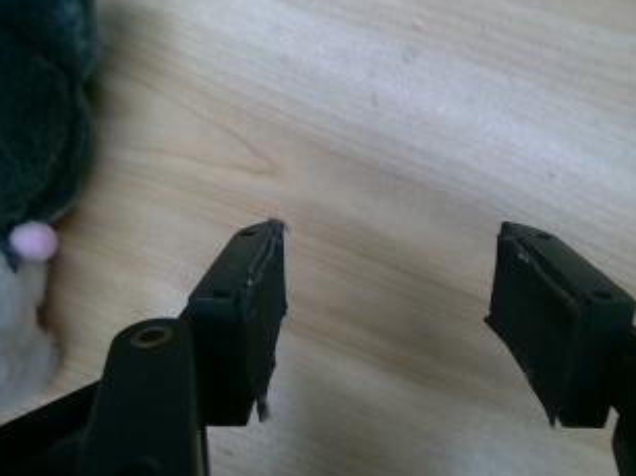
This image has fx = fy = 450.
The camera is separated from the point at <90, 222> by 14 centimeters.
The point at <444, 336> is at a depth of 12 centimeters.
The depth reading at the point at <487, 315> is 12 centimeters.
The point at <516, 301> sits 9 centimeters from the camera.
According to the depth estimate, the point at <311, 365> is 13 centimeters from the camera.
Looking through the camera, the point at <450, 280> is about 13 centimeters away.
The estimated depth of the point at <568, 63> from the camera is 13 centimeters.
